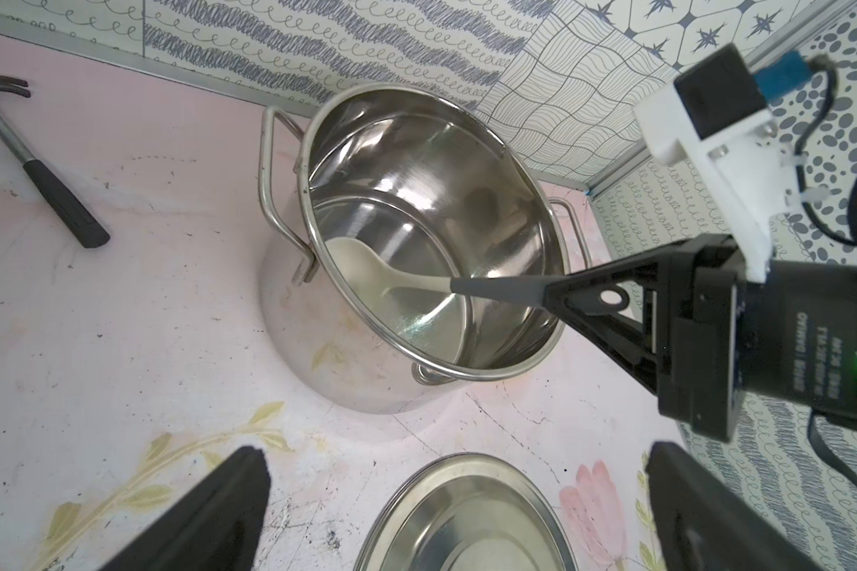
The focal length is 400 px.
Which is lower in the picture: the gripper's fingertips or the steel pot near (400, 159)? The gripper's fingertips
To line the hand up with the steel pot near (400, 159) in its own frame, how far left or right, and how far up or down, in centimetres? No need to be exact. Left: 6 centimetres and down: 4 centimetres
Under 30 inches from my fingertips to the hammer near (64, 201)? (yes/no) Yes
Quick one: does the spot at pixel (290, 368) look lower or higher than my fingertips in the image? Higher
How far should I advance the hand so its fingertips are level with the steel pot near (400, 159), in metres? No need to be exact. 0.39 metres
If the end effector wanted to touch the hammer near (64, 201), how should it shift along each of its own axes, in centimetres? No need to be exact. Left: 32 centimetres, down: 3 centimetres and forward: 24 centimetres
